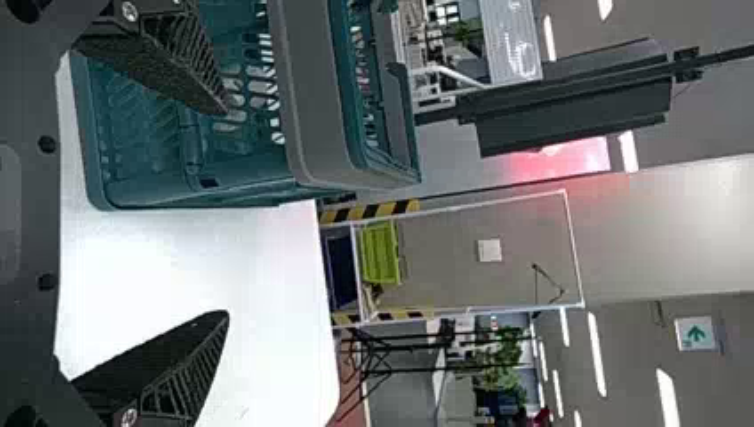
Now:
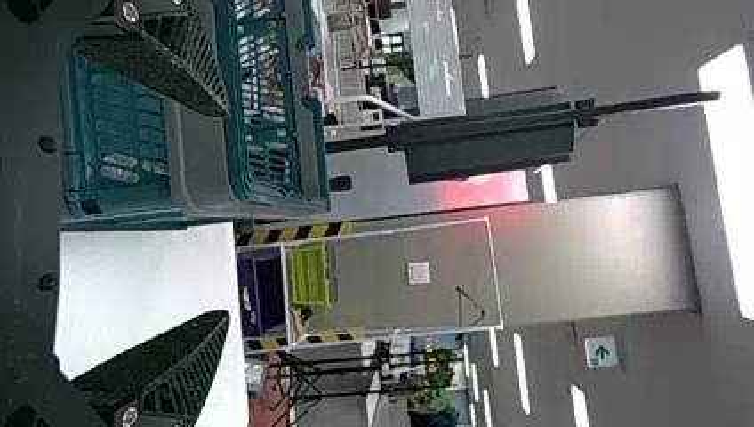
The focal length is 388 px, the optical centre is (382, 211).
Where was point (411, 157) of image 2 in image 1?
[483, 128]
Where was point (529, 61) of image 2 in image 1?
[605, 16]
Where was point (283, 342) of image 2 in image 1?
[356, 318]
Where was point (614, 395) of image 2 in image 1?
[711, 382]
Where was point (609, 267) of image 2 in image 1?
[708, 241]
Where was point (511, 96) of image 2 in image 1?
[593, 55]
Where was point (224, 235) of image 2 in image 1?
[309, 213]
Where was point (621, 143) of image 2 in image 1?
[723, 99]
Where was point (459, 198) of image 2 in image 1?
[532, 170]
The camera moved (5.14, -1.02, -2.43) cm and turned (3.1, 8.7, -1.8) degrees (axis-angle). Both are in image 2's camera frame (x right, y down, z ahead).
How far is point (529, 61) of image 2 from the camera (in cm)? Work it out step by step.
Match in image 1: (605, 16)
Lens distortion: small
With the camera's turn undone = (605, 16) rotated by (-3.1, -8.7, 1.8) degrees = (533, 60)
Disparity in x = 533 − 529 = 4 px, too small to triangulate
Estimated depth ≈ 436.3 cm
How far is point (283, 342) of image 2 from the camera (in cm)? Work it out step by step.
Match in image 1: (356, 318)
Lens distortion: small
With the camera's turn undone = (356, 318) rotated by (-3.1, -8.7, 1.8) degrees = (291, 342)
Disparity in x = 291 − 283 = 8 px, too small to triangulate
Estimated depth ≈ 226.8 cm
